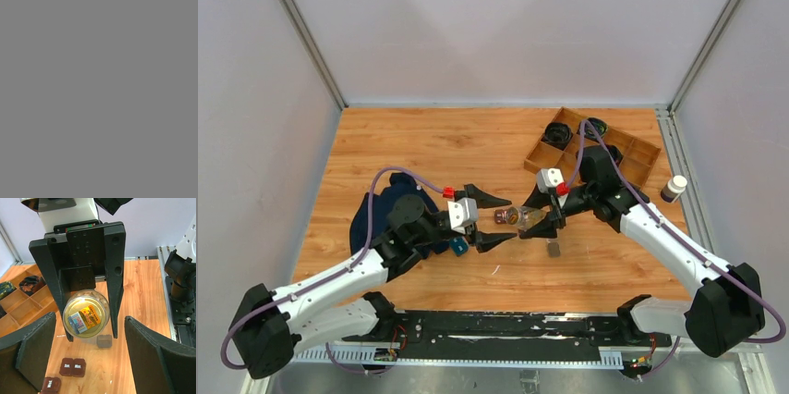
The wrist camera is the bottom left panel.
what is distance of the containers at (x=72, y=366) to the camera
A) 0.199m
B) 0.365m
B
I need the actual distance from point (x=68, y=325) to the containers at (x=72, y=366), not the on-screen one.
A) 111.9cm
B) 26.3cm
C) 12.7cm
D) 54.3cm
B
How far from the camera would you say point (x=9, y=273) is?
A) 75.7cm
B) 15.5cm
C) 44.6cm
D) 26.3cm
A
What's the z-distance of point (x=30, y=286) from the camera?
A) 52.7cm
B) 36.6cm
A
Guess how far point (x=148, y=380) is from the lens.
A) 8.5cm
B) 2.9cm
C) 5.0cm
A
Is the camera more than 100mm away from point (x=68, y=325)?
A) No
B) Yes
B
